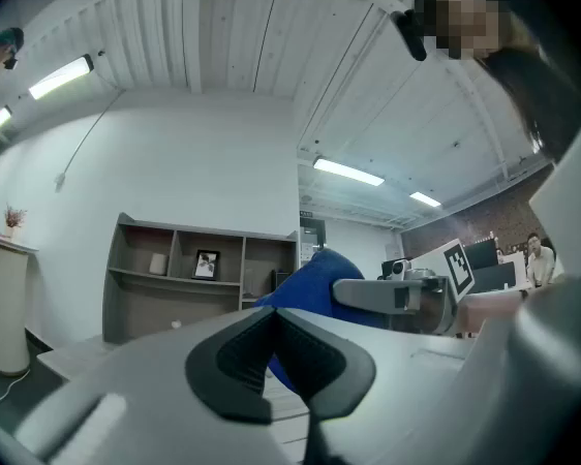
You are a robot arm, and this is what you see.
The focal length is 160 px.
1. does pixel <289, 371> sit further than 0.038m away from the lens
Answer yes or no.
Yes.
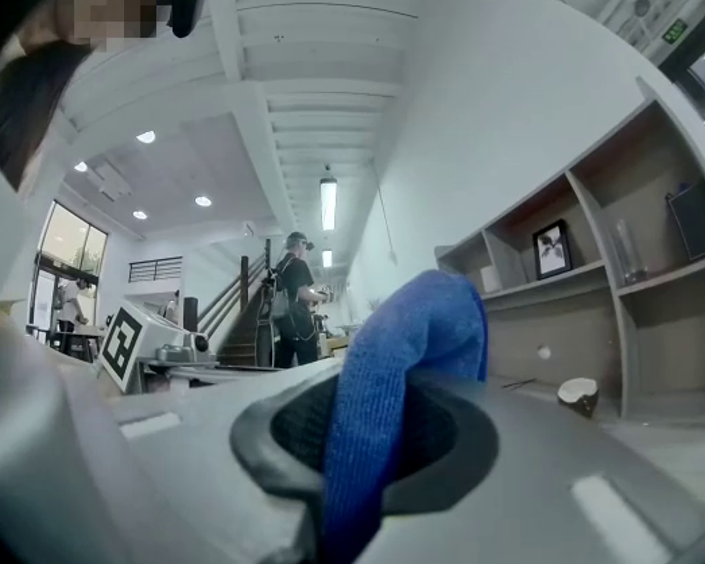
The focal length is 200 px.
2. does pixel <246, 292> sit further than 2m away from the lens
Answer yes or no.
Yes.
